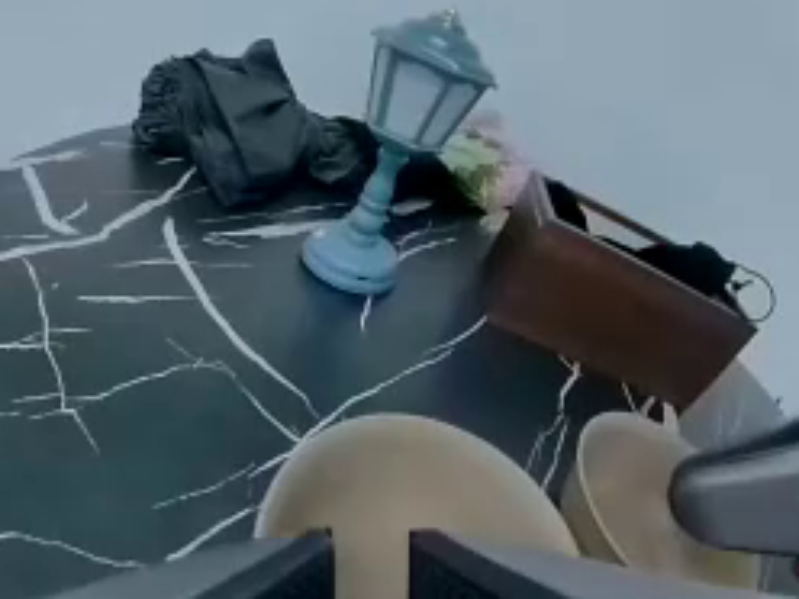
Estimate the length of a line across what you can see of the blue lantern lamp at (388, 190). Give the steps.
True span ≈ 19.1 cm
Opposite edges: (355, 291), (449, 10)
Span in the image = √((449 − 355)² + (291 − 10)²) = 296 px
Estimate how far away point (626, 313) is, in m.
0.34
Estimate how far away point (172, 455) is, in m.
0.20
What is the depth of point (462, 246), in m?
0.47
